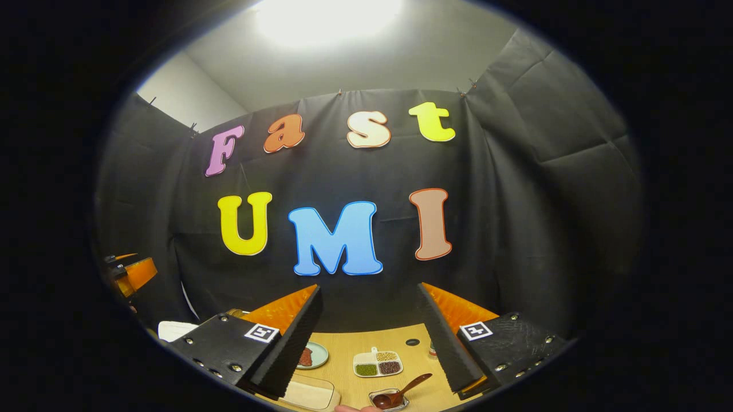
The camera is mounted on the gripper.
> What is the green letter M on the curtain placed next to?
The letter M is blue, not green; it's between U and I
> More than 51 inches between the camera and the wooden table at column 355, row 343?
no
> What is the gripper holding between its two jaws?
Nothing; the jaws are open and empty
> What's the depth to the point at column 379, row 171?
approx. 27.7 inches
> what depth is the point at column 446, row 274 at
approx. 25.6 inches
> The point at column 272, row 240 — depth?
approx. 25.7 inches
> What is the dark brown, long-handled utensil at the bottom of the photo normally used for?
Scooping or stirring food
